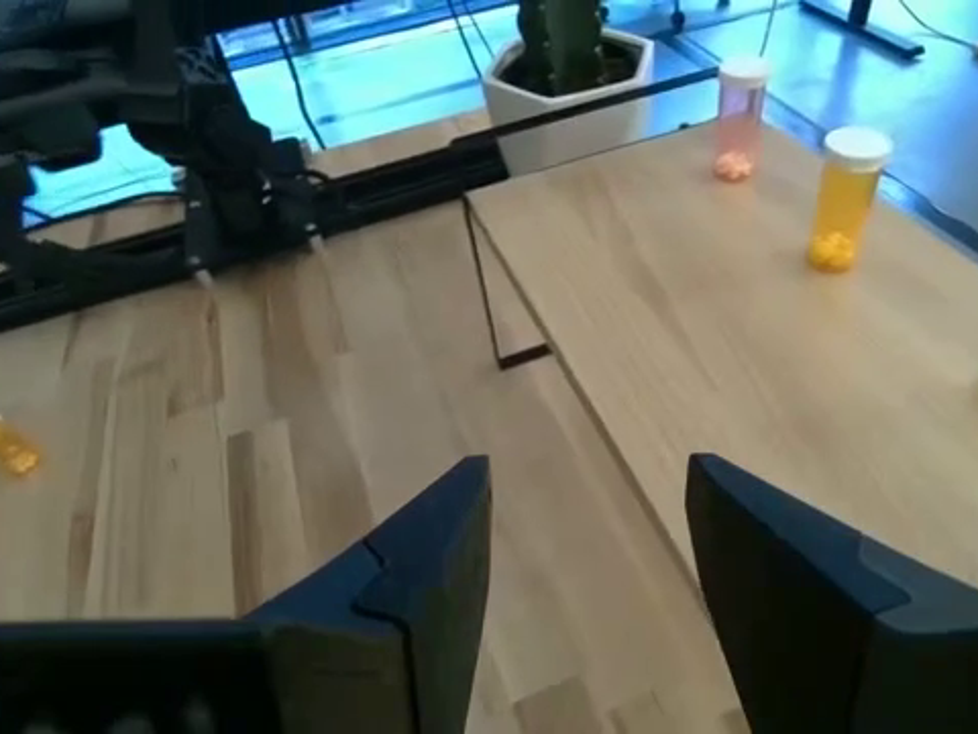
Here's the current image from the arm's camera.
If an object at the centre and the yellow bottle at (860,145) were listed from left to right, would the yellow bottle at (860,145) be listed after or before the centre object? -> After.
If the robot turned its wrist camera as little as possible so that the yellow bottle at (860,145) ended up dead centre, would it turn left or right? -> Right.
